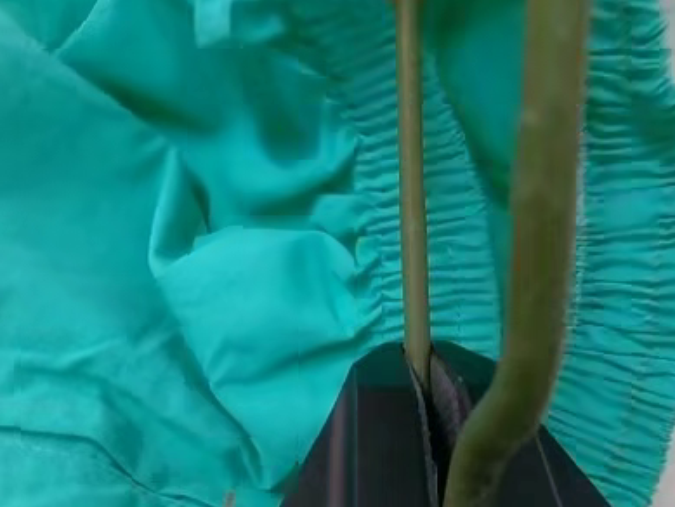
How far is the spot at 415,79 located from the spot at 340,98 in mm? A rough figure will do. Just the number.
19

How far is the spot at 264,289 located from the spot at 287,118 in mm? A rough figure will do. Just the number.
30

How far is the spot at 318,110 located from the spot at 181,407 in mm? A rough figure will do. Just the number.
54

